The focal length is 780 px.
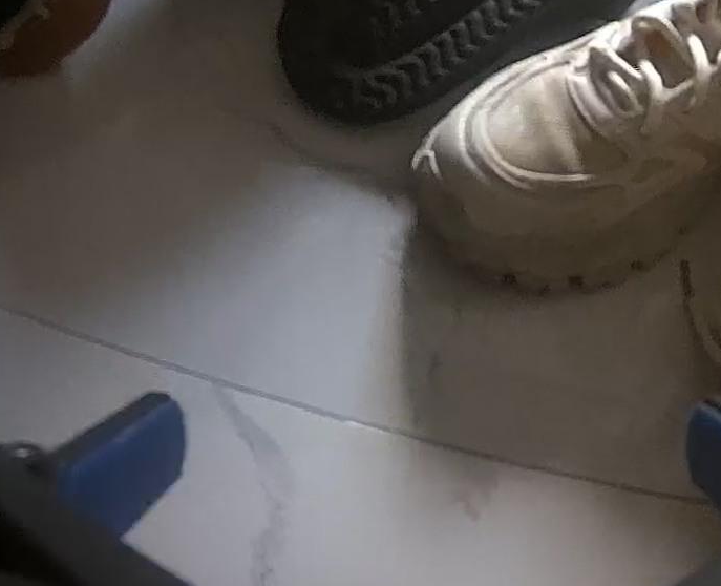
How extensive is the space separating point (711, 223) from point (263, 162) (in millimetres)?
199

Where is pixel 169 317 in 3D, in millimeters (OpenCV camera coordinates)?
(-76, 10, 303)

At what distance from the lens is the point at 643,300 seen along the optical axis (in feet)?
1.000

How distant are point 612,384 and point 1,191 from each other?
0.275m

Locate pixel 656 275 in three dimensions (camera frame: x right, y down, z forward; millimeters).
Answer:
(123, -6, 310)

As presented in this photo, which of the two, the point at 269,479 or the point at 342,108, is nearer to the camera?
the point at 269,479

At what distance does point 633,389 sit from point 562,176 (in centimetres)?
8.9

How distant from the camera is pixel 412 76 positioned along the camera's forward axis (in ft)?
1.064

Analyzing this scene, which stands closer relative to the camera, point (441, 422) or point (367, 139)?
point (441, 422)

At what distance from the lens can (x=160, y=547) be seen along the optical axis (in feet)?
0.869

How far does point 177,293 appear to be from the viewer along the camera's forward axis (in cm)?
30.7

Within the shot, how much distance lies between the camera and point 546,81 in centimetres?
27.9

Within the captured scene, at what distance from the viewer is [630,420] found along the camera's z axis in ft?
0.930

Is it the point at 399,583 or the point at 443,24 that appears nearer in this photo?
the point at 399,583

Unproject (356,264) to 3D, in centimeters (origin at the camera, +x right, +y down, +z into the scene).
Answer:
(-0.2, -1.1, 31.3)

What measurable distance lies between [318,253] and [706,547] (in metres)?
0.191

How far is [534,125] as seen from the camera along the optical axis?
271 millimetres

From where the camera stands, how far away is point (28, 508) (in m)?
0.082

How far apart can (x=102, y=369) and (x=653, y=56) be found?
241 mm

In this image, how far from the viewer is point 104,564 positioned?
2.90 inches

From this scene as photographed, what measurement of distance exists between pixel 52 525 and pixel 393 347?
0.223 meters
